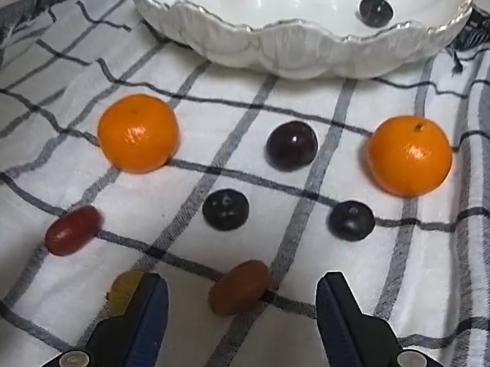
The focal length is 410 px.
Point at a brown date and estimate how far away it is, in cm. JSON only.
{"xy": [240, 287], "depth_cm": 16.5}
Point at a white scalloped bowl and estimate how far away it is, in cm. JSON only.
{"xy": [303, 41], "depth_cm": 20.6}
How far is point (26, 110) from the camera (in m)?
0.268
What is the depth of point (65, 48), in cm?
32.8
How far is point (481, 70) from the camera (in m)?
0.269
